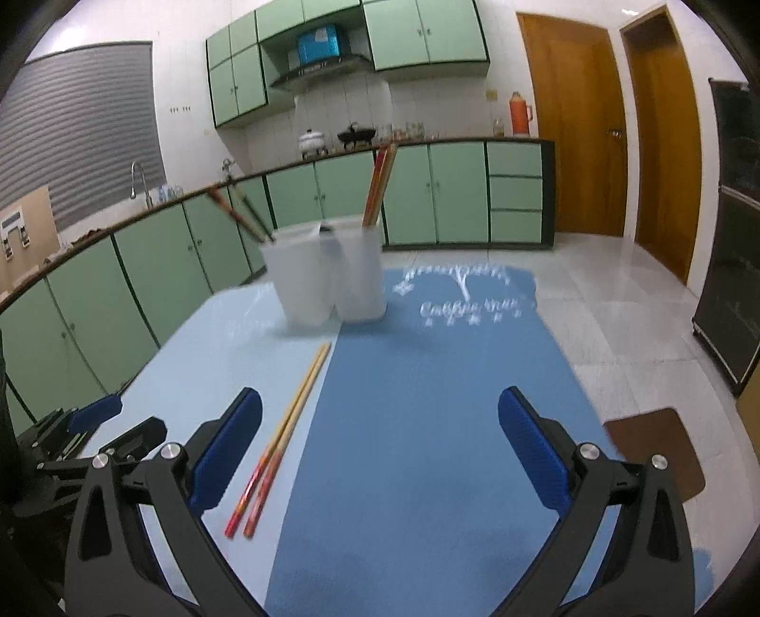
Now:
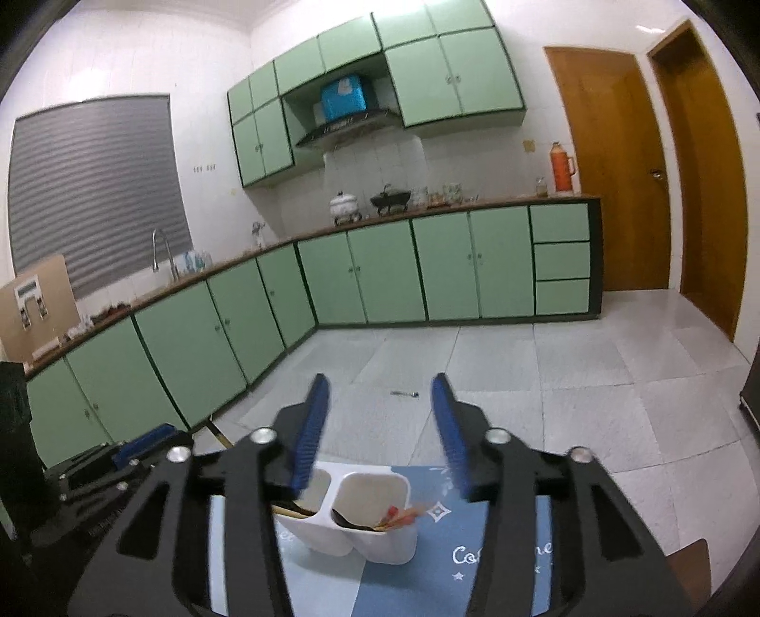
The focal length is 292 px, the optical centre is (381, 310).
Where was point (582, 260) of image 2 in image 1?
[535, 194]
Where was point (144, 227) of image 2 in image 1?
[122, 163]
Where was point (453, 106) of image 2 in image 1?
[421, 54]
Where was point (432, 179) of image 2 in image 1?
[397, 119]
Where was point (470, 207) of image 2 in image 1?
[431, 141]
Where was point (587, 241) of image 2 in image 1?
[540, 177]
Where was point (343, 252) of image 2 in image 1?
[310, 181]
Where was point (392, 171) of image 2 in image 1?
[359, 112]
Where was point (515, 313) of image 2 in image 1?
[470, 239]
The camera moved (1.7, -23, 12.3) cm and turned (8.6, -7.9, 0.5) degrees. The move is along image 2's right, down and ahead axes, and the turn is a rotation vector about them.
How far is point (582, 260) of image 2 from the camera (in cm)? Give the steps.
Match in image 1: (535, 194)
Lens distortion: too large to triangulate
Estimated depth ≈ 142.7 cm
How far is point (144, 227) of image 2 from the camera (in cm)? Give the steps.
Match in image 1: (122, 163)
Lens distortion: too large to triangulate
Estimated depth ≈ 145.2 cm
